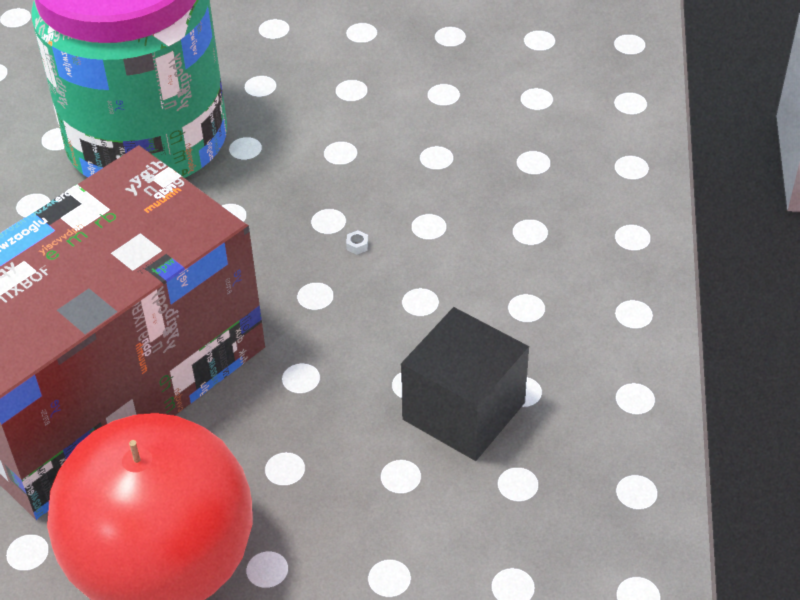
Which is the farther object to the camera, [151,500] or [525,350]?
[525,350]

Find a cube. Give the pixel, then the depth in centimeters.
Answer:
(464, 383), 58.6 centimeters

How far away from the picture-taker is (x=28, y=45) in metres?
0.794

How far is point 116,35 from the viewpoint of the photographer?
2.117 feet

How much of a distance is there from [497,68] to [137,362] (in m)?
0.284

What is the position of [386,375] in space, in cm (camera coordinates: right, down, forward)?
(-0.6, 3.3, 63.8)

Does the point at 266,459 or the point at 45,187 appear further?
the point at 45,187

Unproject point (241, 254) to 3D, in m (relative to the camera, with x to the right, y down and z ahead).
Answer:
(-0.064, -0.018, 0.599)

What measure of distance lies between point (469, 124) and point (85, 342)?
0.265m

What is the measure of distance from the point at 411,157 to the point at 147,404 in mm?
200

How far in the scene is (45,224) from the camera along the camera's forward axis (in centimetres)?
59.3

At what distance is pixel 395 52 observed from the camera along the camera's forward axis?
784 millimetres

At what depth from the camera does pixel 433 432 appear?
61.3 cm

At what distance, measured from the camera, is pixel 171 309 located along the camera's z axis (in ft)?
1.914

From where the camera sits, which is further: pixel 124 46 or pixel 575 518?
pixel 124 46

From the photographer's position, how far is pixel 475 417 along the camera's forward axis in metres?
0.585

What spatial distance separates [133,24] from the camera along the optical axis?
643mm

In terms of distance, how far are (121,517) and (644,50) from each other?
40.6 cm
